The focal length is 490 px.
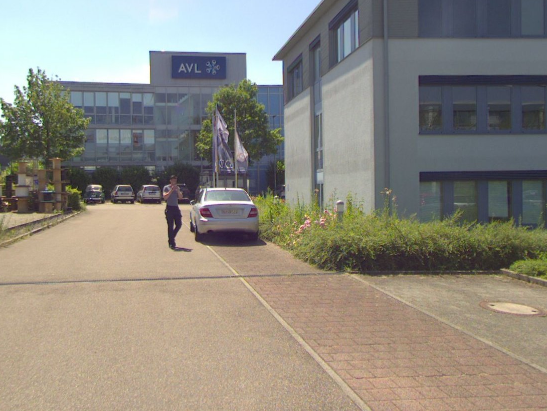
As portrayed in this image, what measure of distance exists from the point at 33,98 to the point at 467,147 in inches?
1197

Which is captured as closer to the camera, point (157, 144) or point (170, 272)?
point (170, 272)

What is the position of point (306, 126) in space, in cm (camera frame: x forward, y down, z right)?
(2585, -391, 164)

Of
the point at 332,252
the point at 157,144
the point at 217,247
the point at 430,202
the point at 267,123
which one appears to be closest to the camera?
the point at 332,252

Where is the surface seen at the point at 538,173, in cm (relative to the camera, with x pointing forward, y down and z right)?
(1879, -108, 904)

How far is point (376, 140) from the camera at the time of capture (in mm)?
17537

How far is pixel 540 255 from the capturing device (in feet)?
32.0

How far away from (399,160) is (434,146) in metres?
1.30

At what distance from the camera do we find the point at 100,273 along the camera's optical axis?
8.23 m

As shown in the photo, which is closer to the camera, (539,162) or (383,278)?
(383,278)

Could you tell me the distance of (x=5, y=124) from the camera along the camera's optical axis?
34727 millimetres

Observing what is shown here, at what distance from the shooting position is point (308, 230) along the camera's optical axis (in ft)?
36.4

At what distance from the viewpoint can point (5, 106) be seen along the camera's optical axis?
35044mm

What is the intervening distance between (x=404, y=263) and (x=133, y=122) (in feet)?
142

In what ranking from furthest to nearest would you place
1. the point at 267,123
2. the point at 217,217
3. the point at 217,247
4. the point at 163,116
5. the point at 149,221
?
the point at 163,116, the point at 267,123, the point at 149,221, the point at 217,217, the point at 217,247

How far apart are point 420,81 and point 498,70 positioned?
9.10ft

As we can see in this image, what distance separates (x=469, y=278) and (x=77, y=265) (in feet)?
22.5

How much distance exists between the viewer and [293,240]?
11.9 meters

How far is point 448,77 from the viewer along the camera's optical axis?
18005mm

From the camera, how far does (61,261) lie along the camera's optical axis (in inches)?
371

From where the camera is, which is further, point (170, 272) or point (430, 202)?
point (430, 202)

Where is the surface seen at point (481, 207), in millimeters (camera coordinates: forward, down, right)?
(18539, 75, 7095)

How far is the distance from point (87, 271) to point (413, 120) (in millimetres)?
12938
